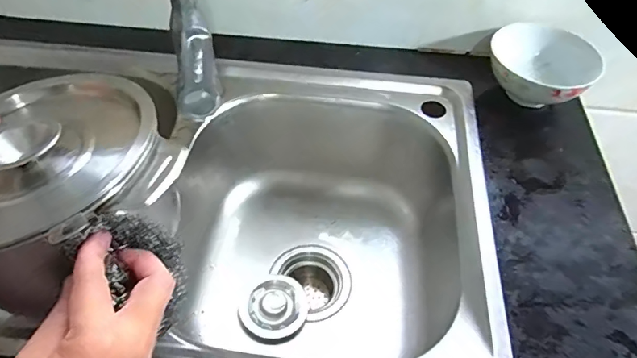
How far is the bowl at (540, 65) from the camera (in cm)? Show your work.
Opposite edges: (491, 65), (604, 65)
Physical size ≈ 13.8 cm
Apparent size = 604 − 491 = 113 px
Focal length ≈ 460 px
Depth = focal length × physical size / apparent size = 460 × 13.8 / 113 = 56.2 cm
